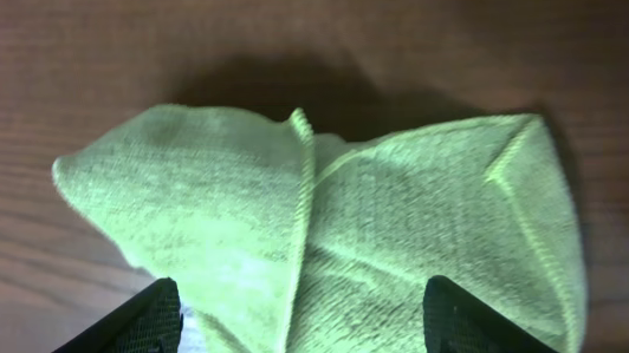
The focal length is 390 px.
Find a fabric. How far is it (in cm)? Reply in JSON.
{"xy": [302, 226], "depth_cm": 14.0}
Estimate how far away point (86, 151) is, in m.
0.15
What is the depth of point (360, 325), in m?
0.20
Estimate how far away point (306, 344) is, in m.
0.20
